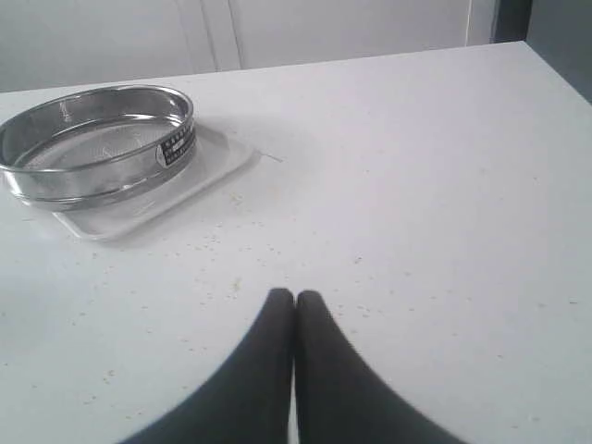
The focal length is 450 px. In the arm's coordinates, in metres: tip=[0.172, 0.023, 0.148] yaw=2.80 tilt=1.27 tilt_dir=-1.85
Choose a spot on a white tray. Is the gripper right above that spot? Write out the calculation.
White tray: pixel (153, 211)
Going straight down, the gripper lands: below the picture
Gap right in the picture ≈ -0.157 m
Gap up in the picture ≈ 0.260 m
Picture right, in the arm's axes = (cos(yaw), sin(yaw)) = (cos(2.80), sin(2.80)) = (-0.942, 0.335)
Picture up, in the arm's axes = (-sin(yaw), cos(yaw)) = (-0.335, -0.942)
Move = gap right × picture right + gap up × picture up = -0.157 × (-0.942, 0.335) + 0.260 × (-0.335, -0.942) = (0.061, -0.298) m
New position = tip + move = (0.172, 0.023) + (0.061, -0.298) = (0.233, -0.275) m
Length of the move = √(0.061² + (-0.298)²) = 0.304 m
Lined up (within 0.02 m)? 0.304 ≥ 0.02, so no
